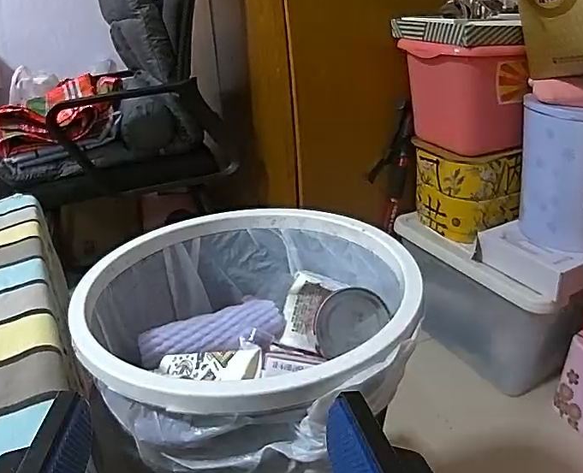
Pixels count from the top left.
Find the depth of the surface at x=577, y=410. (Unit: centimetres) Roughly 81.5 cm.
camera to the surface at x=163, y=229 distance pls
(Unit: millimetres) The camera is 431 mm from the surface at x=163, y=229.
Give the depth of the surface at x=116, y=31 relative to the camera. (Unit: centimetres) Estimated at 104.3 cm.
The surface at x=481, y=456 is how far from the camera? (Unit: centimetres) Close to 80.3 cm.
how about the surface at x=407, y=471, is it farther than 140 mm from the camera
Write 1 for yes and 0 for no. 0
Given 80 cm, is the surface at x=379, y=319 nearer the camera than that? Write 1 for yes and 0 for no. 1
